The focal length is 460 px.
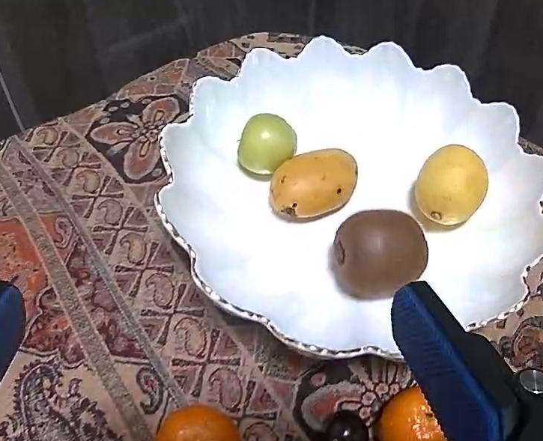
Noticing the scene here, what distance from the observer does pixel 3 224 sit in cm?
33.2

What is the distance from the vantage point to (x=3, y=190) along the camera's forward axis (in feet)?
1.159

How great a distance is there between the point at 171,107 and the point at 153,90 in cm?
3.7

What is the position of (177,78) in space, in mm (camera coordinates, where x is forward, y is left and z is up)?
(450, 95, 145)

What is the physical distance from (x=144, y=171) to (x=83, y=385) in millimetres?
186

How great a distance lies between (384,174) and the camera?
0.370m

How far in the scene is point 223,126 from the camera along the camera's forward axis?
0.354 metres

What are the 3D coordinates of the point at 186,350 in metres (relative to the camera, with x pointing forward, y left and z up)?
(0.286, 0.053, -0.084)

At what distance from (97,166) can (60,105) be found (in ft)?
0.468

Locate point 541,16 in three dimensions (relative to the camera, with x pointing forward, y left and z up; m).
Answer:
(0.370, -0.278, 0.187)

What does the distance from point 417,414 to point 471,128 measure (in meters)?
0.234

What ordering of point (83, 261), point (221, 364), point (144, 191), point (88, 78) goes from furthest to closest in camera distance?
point (88, 78), point (144, 191), point (83, 261), point (221, 364)

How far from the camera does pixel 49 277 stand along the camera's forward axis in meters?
0.307

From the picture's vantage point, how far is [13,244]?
1.054 ft

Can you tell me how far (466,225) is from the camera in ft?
1.106

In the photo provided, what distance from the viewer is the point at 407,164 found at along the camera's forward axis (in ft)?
1.221

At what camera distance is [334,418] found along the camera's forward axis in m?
0.246

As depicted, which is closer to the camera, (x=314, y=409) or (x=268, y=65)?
(x=314, y=409)

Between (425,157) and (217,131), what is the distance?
17.4 centimetres

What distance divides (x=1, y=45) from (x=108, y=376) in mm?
323

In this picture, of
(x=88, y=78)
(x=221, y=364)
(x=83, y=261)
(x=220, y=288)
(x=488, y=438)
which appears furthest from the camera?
(x=88, y=78)

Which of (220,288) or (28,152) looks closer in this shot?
(220,288)
